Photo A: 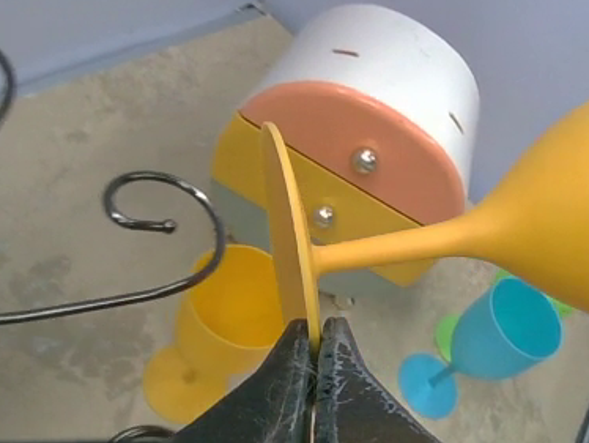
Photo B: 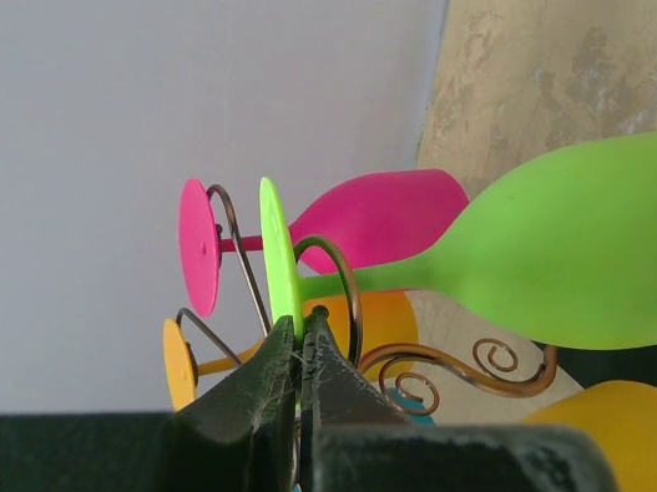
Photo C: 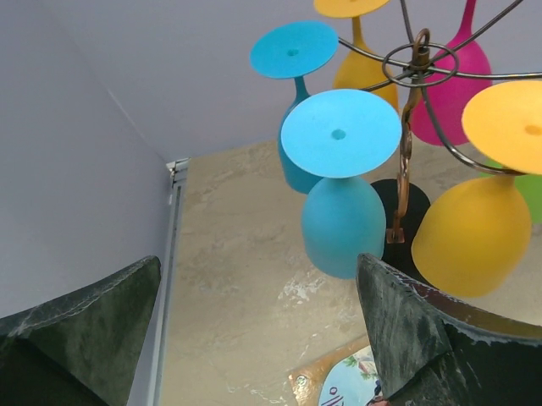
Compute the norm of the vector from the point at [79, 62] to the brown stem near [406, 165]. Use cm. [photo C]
54 cm

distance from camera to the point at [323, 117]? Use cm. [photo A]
50 cm

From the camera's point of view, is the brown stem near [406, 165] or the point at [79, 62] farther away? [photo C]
The point at [79, 62]

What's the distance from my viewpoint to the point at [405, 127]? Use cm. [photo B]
60 cm

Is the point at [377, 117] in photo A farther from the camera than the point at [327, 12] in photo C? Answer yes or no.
Yes

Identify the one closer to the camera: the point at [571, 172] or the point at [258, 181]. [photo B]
The point at [571, 172]

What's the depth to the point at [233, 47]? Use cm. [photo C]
57 cm

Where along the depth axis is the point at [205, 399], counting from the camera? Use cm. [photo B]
8 cm

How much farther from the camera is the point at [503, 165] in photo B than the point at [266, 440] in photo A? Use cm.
42 cm

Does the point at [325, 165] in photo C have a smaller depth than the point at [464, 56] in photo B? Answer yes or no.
Yes

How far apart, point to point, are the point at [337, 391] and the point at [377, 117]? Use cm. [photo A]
41 cm

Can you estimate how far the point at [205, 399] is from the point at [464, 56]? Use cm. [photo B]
52 cm

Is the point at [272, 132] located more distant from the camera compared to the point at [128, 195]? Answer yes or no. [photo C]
Yes

